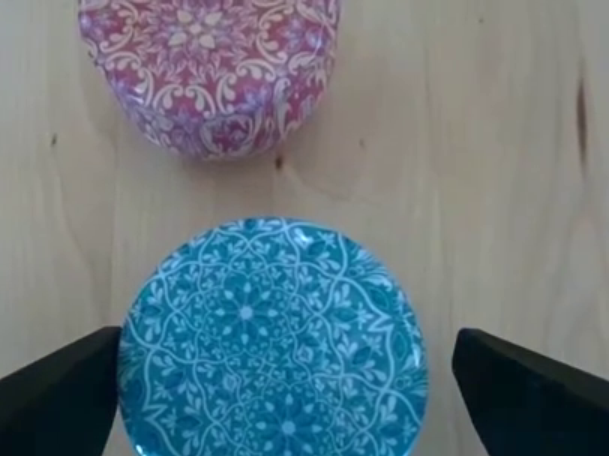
Before approaching the pink squat holder near (x=210, y=68), how far must I move horizontally and vertically to be lined up? In centimetres, please.
1.9 cm to the left; 5.9 cm up
How far away along the pointing direction is the pink squat holder near (x=210, y=68) from the gripper fingertips? In centimetres, please.
1.9 cm
Which direction and how far sideways to align the fingertips with the light blue squat holder near (x=275, y=377)? In centimetres, please.
0.6 cm to the left
How much distance separates the camera from the light blue squat holder near (x=275, y=377)? In centimetres, please.
9.4 cm
